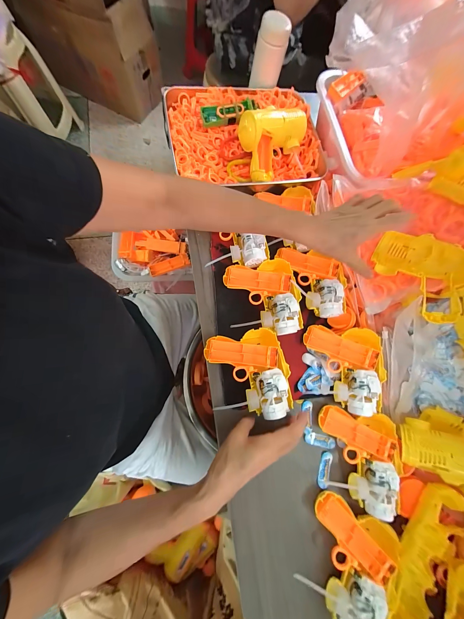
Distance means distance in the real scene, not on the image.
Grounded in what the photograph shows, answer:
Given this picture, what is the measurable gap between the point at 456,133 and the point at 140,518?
2.509 ft

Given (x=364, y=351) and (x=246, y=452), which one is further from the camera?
(x=364, y=351)

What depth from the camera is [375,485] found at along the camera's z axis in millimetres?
326

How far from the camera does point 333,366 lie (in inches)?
14.73

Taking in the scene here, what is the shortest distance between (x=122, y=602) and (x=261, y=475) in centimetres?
42.1

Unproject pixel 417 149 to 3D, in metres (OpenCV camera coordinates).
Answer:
(0.331, -0.285, 0.390)

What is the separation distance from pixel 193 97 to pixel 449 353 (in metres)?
0.673

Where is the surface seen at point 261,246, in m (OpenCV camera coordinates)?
(0.053, -0.114, 0.396)

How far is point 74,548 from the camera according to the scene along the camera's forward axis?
247mm

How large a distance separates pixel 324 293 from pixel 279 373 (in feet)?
0.548

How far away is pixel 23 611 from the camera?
8.28 inches

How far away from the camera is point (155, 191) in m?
0.253

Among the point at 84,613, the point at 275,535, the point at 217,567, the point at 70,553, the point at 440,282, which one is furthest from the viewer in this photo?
the point at 217,567

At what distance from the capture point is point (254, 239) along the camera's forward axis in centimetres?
39.4

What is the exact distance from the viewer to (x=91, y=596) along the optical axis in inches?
16.91

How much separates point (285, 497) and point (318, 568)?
0.276 feet

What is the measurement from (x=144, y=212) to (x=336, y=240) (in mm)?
255

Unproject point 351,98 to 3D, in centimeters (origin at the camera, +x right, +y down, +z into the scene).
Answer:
(26.8, -47.1, 48.8)

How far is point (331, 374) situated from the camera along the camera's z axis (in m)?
0.380

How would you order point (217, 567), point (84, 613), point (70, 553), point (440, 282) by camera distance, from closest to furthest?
1. point (70, 553)
2. point (440, 282)
3. point (84, 613)
4. point (217, 567)

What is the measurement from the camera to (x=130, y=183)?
0.745 feet

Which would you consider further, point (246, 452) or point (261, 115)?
point (261, 115)

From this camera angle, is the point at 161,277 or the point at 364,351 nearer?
the point at 364,351
